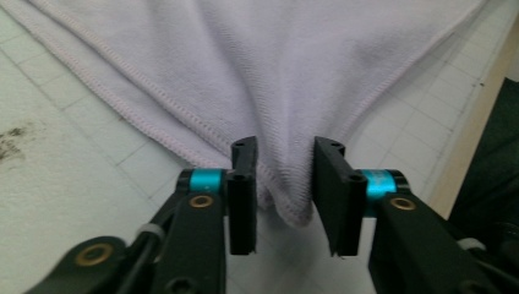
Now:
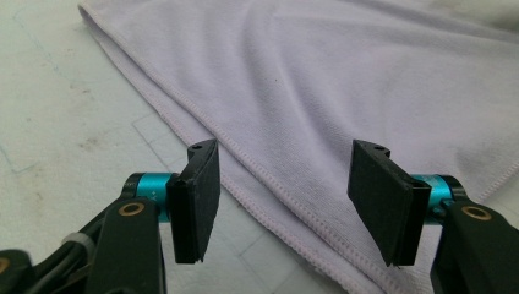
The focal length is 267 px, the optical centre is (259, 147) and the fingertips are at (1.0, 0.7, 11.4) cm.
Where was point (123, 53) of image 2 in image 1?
out of view
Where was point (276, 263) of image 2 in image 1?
[157, 169]
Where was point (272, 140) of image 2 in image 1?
[160, 49]
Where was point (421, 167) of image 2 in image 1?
[321, 67]
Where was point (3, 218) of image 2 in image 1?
out of view
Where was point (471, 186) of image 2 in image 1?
[369, 80]
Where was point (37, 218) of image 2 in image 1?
out of view
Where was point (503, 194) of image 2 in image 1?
[401, 88]
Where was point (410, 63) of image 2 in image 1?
out of view
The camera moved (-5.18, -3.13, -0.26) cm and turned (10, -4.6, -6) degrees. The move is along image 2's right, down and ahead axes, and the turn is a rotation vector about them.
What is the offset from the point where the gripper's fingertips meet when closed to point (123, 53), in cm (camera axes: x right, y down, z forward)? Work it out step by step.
Same point in image 1: out of view, so can't triangulate
Estimated depth ≈ 23.7 cm
Right of the camera = (x - centre x) · depth / focal length = (123 - 259) · 23.7 / 267 = -12.1 cm
Down from the camera = (y - centre y) · depth / focal length = (53 - 147) · 23.7 / 267 = -8.3 cm
Offset = (right, down, depth) - fingertips = (-12.1, -8.3, 23.7) - (1.0, 0.7, 11.4) = (-13.1, -9.0, 12.3) cm
Would the fingertips close on that exact spot? no
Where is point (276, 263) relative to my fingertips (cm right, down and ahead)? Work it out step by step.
Same point in image 1: (157, 169)
Lens distortion: small
With the camera's turn undone = (157, 169) rotated by (-10, 4.6, 6) degrees = (174, 206)
Disparity in x = 174 - 276 = -102 px
Pixels from centre = 174 - 259 = -85 px
Depth = (focal length · move right - pixels from centre · move ahead) / disparity = (267 · (-5.18) - (-85) · (-0.26)) / (-102) = (-1383.06 - 22.1) / (-102) = -1405.16 / (-102) = 13.8 cm
Right of the camera = (x - centre x) · depth / focal length = (276 - 259) · 13.8 / 267 = 0.9 cm
Down from the camera = (y - centre y) · depth / focal length = (263 - 147) · 13.8 / 267 = 6.0 cm
Offset = (right, down, depth) - fingertips = (0.9, 6.0, 13.8) - (1.0, 0.7, 11.4) = (-0.1, 5.3, 2.4) cm
Would the fingertips close on that exact spot? no
